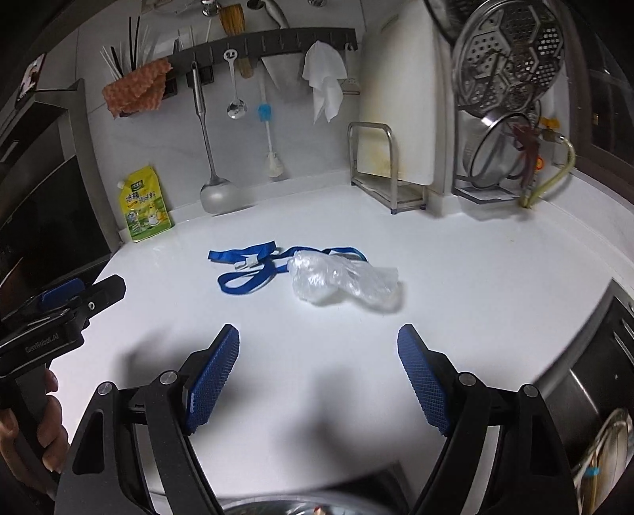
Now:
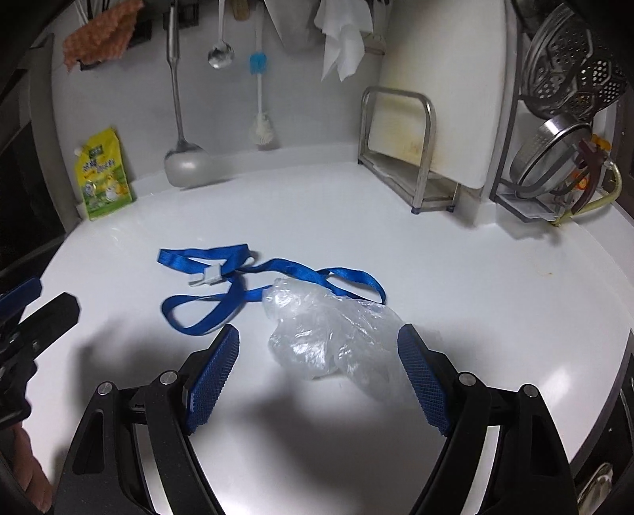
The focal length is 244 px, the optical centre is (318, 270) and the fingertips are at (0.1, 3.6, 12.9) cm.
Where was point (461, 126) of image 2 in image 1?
[412, 142]
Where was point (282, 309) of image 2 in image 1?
[299, 264]
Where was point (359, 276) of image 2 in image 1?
[349, 250]
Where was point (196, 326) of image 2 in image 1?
[241, 287]
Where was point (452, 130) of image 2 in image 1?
[408, 145]
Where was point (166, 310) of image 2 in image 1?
[221, 282]
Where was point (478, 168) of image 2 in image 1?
[427, 168]
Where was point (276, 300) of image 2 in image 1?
[295, 261]
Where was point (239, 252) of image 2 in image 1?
[268, 246]
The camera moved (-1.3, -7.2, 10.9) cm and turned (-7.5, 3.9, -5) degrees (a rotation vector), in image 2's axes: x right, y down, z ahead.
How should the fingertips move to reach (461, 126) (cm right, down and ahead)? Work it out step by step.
Same point in image 1: (412, 142)
Lens distortion: too large to triangulate
Depth ≈ 20.5 cm
Right of the camera ≈ 16.2 cm
Down from the camera ≈ -16.3 cm
From the fingertips = (right, down, depth) − fingertips = (16.2, -16.3, 20.5) − (0.1, 3.6, 12.9) = (16.1, -19.9, 7.6) cm
Between the fingers? no
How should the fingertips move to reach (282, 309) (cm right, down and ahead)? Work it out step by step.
Same point in image 1: (299, 264)
Lens distortion: small
With the camera's turn undone = (299, 264) rotated by (7.5, -3.9, 5) degrees = (284, 229)
Disparity in y = 229 − 309 = -80 px
Pixels from centre = 229 − 270 = -41 px
Depth = (focal length × move down − pixels from centre × move ahead) / disparity = (244 × (-7.2) − (-41) × 10.9) / (-80) = (-1756.8 − (-446.9)) / (-80) = -1309.9 / (-80) = 16.4 cm
Right of the camera = (x − centre x) × depth / focal length = (282 − 318) × 16.4 / 244 = -2.4 cm
Down from the camera = (y − centre y) × depth / focal length = (309 − 270) × 16.4 / 244 = 2.6 cm
From the fingertips = (right, down, depth) − fingertips = (-2.4, 2.6, 16.4) − (0.1, 3.6, 12.9) = (-2.5, -1.0, 3.5) cm
Between the fingers? no
